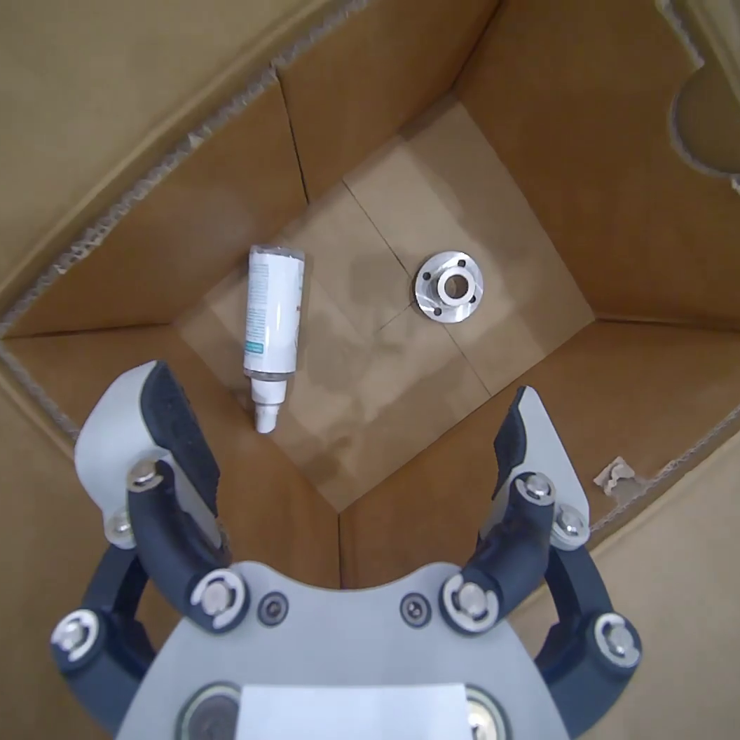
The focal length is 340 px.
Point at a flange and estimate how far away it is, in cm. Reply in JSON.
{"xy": [450, 287], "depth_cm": 27.2}
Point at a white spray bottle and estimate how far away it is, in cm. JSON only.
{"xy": [272, 319], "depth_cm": 23.5}
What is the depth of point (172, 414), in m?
0.101
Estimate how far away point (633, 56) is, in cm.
13.3
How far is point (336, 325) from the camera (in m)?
0.279
